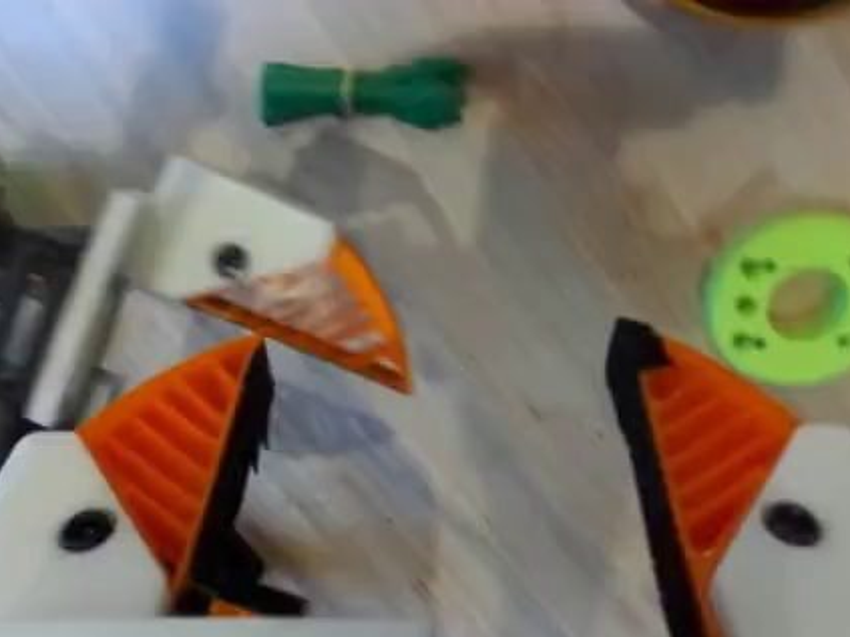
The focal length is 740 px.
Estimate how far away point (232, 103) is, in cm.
37.5
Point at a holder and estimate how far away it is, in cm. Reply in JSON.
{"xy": [742, 312], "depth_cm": 37.1}
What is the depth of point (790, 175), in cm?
36.2
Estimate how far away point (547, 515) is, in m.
0.430
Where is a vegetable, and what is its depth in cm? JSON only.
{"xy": [362, 91], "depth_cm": 34.2}
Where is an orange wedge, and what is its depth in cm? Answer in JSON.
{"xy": [332, 320], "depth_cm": 23.1}
